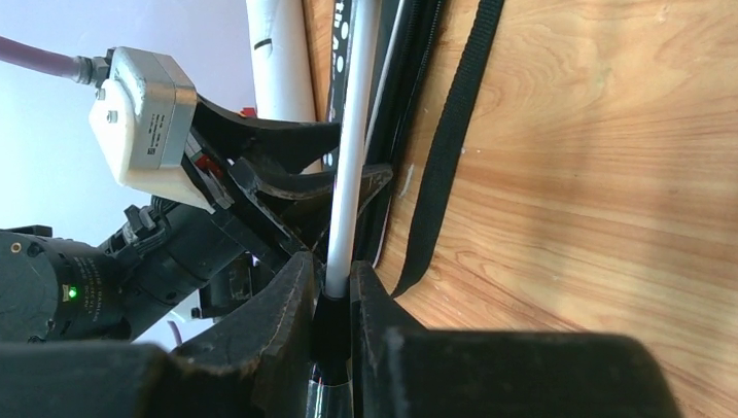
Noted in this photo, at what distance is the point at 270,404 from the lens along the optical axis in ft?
0.23

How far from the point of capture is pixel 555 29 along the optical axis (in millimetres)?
187

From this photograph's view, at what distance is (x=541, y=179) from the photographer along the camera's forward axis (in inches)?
7.92

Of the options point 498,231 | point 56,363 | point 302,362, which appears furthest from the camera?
point 498,231

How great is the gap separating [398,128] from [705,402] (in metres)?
0.21

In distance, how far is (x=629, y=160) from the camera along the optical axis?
16.1cm

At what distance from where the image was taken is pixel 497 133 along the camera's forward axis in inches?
8.89

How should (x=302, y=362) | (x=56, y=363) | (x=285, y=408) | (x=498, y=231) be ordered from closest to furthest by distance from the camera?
(x=56, y=363), (x=285, y=408), (x=302, y=362), (x=498, y=231)

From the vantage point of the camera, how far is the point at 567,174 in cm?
18.7

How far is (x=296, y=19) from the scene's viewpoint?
50.1 centimetres

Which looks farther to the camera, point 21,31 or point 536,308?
point 21,31

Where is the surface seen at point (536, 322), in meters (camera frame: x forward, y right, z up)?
(0.211, 0.079, -0.054)

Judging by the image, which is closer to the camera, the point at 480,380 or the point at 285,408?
the point at 480,380

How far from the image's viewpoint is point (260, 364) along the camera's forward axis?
6.3cm

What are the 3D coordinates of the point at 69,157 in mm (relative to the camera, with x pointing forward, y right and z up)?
(730, -513, 89)

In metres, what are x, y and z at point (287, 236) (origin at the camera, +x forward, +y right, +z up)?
(0.243, -0.045, -0.015)

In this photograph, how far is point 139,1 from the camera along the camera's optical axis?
72.9cm

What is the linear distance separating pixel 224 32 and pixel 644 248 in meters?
0.80

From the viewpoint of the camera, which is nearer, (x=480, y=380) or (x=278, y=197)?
(x=480, y=380)

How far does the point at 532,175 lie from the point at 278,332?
0.16 meters

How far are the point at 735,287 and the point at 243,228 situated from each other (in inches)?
7.82

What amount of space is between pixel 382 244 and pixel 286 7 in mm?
308

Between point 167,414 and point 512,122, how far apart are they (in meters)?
0.20
